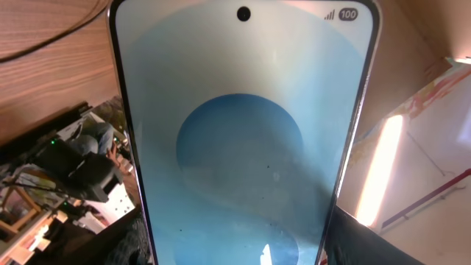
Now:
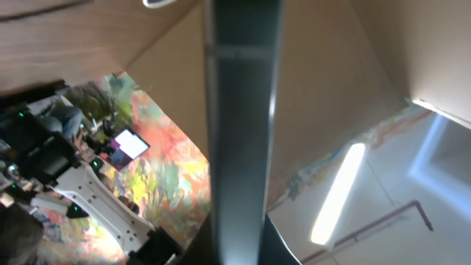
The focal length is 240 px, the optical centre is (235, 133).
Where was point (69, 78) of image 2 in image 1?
[91, 99]
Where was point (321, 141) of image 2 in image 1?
hidden
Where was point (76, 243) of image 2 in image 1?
hidden
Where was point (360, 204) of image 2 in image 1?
[406, 179]
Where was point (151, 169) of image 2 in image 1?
hidden
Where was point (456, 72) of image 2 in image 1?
out of view
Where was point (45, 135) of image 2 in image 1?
[79, 159]
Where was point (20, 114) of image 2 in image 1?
[52, 142]
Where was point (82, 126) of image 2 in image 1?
[115, 139]
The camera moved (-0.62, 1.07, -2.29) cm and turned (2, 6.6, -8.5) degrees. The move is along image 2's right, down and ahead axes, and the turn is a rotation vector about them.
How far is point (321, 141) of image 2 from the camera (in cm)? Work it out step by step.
Same point in image 1: hidden, so can't triangulate
Depth by eye: about 98.7 cm
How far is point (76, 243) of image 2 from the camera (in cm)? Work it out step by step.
Same point in image 1: hidden, so can't triangulate
Depth by eye: about 269.6 cm
